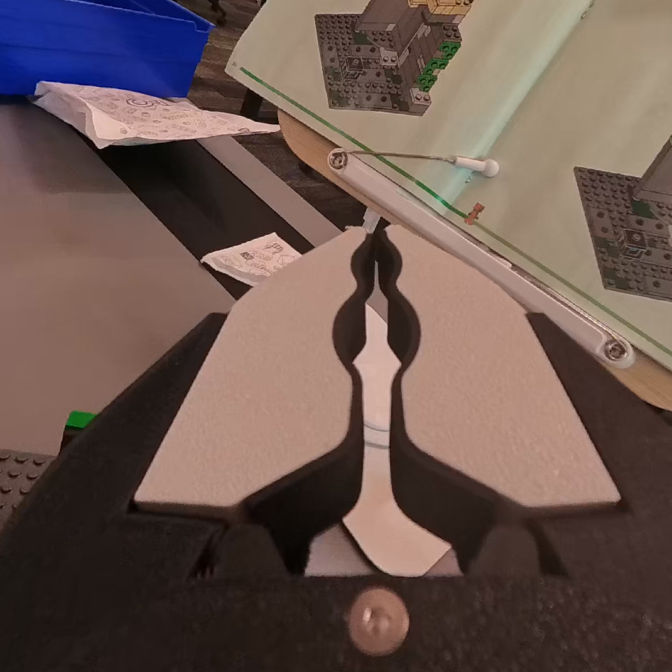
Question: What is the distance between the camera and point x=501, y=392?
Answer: 7.9 cm

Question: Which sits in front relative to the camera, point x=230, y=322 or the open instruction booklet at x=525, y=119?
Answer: point x=230, y=322

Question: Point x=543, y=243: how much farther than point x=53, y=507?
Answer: 19.9 cm

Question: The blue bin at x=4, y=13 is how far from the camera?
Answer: 43.5 cm

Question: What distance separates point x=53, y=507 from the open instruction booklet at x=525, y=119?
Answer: 28.7 cm

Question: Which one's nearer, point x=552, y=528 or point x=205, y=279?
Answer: point x=552, y=528

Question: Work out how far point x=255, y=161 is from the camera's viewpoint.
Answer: 63.5 cm

